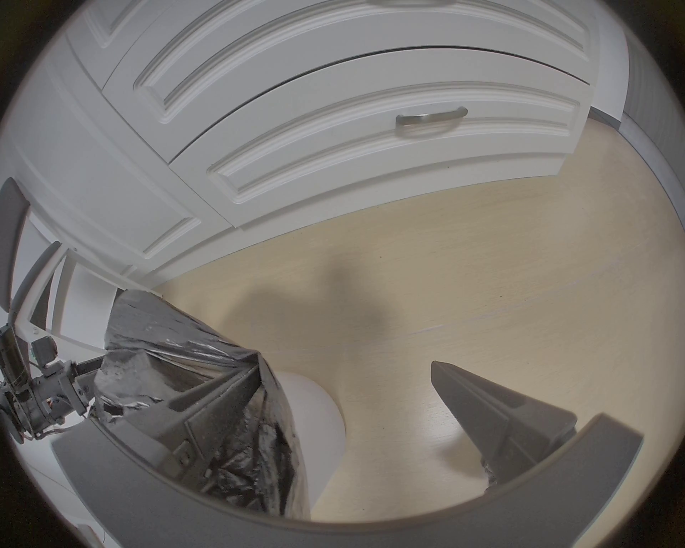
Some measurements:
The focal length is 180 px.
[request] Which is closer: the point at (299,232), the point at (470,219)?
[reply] point at (470,219)
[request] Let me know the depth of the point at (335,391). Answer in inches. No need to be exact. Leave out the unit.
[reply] 10
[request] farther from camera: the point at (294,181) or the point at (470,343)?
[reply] point at (294,181)
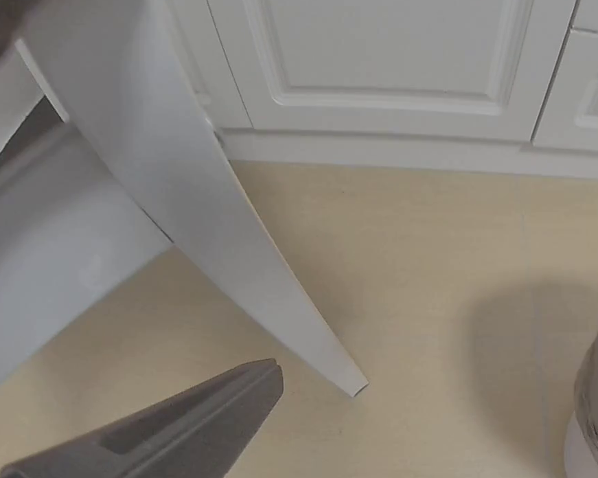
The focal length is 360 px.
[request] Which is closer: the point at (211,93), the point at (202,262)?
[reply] point at (202,262)
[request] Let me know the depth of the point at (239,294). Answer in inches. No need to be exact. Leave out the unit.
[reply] 6
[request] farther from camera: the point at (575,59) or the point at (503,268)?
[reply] point at (503,268)
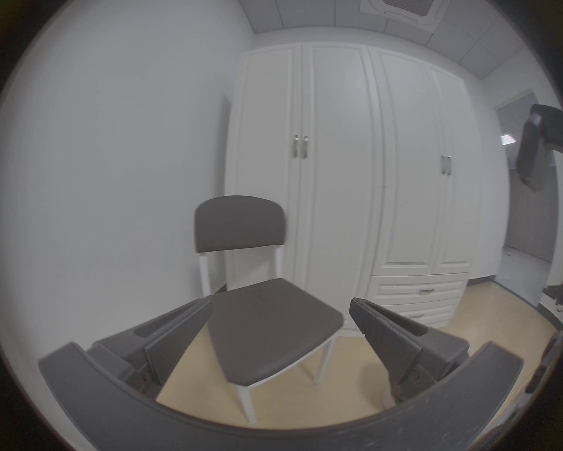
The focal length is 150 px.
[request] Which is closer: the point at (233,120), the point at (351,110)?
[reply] point at (351,110)
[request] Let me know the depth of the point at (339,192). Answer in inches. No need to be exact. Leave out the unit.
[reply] 26
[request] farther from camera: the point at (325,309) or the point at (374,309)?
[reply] point at (325,309)
